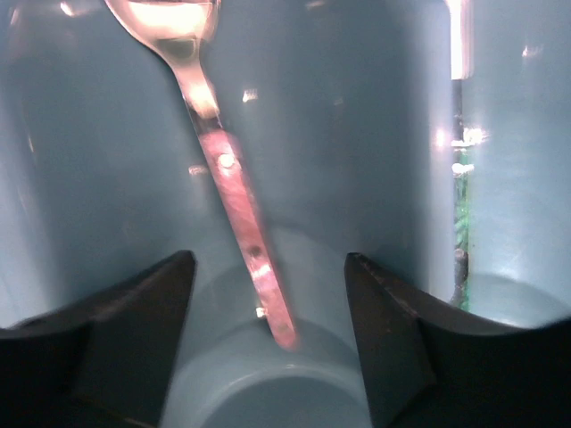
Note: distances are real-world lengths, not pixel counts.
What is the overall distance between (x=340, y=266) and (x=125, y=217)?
98 millimetres

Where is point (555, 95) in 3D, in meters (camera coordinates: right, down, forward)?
(0.129, -0.058, 0.162)

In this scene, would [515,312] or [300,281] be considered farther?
[515,312]

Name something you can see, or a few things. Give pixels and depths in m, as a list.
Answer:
- pink-handled spoon (227, 169): 0.149 m

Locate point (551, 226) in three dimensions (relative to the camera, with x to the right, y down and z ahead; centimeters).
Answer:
(14.0, 0.3, 17.9)

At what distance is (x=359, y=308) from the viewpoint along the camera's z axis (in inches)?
4.90

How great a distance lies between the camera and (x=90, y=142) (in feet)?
0.423

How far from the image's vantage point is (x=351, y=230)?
161 millimetres

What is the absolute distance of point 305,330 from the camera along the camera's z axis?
0.182m

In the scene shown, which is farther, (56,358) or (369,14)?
(369,14)

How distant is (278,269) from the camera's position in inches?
6.67

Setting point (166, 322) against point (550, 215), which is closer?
point (166, 322)

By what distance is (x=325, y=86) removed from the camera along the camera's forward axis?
0.465ft

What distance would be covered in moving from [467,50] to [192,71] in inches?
4.84

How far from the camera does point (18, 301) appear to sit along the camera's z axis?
13.4 cm

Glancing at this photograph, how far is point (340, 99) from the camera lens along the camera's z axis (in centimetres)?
14.3

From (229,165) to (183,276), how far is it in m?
0.050

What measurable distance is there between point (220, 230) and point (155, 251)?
30mm
